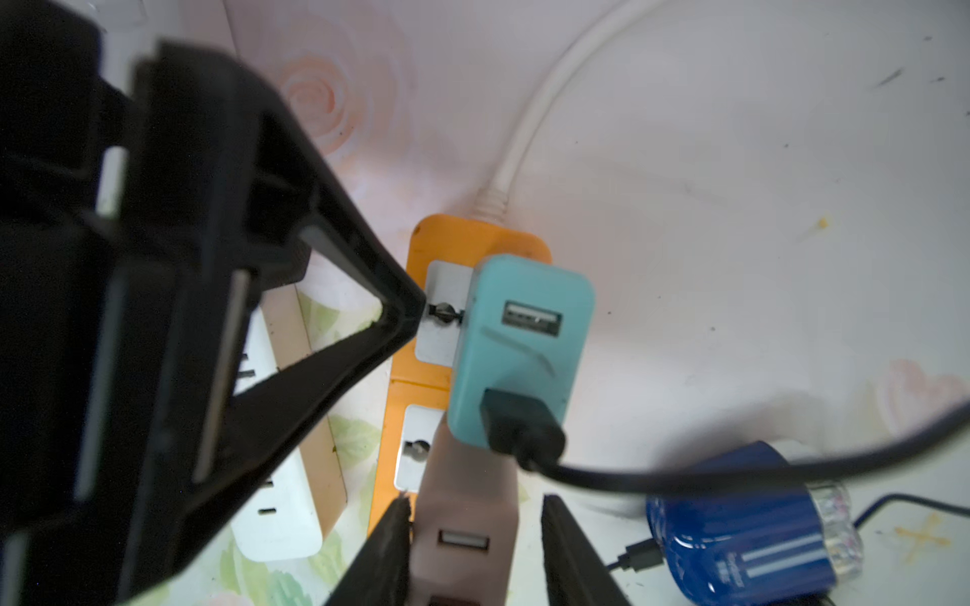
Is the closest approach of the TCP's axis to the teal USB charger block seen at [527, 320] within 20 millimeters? No.
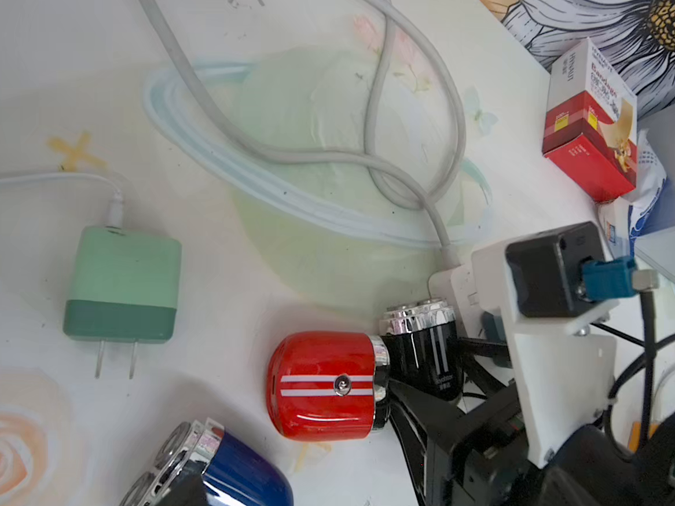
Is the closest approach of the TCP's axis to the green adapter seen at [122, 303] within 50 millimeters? No.
